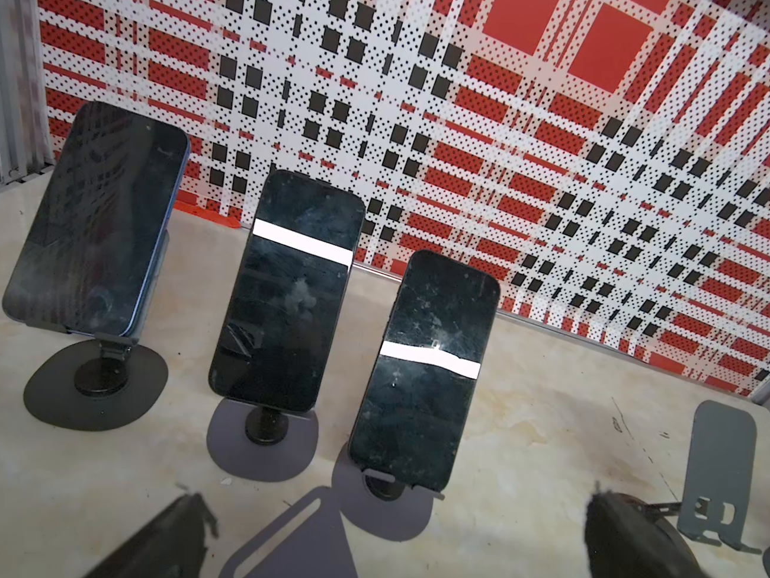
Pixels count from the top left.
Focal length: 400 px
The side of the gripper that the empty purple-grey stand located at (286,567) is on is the left.
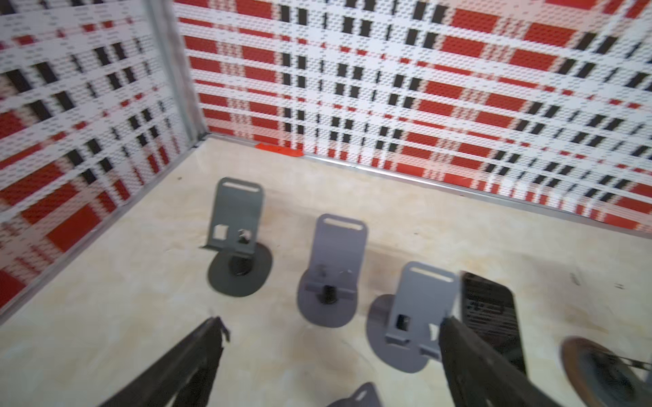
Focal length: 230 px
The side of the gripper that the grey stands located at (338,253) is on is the right.
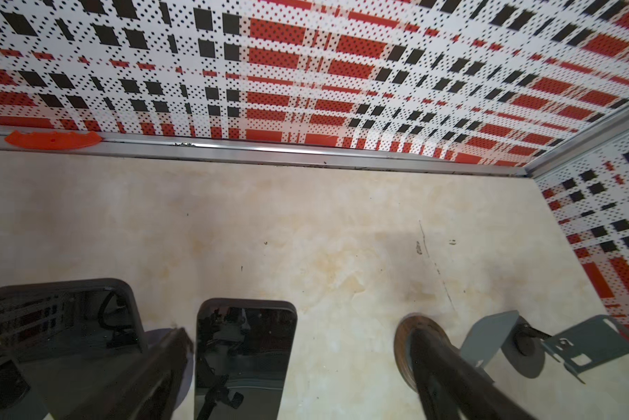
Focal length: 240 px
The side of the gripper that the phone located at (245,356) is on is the left.
